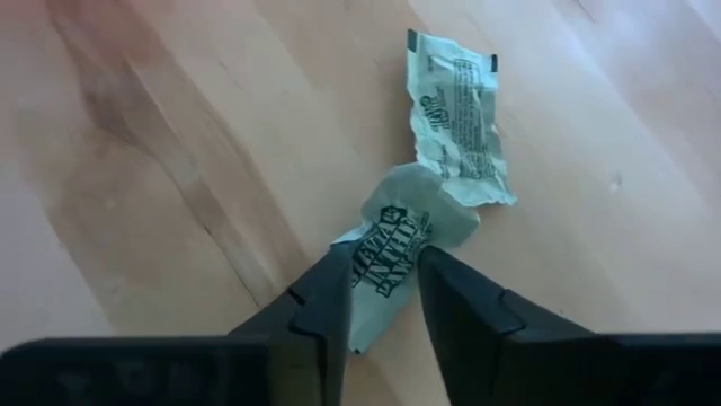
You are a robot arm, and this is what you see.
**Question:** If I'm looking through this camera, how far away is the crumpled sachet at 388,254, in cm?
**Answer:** 10.0

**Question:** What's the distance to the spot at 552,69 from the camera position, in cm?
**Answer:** 12.2

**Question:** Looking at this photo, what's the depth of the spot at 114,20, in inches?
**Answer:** 4.5

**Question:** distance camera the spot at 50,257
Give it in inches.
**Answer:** 4.1

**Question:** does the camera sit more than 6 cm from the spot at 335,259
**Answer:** yes

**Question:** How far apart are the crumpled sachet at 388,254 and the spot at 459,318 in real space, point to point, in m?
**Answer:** 0.030

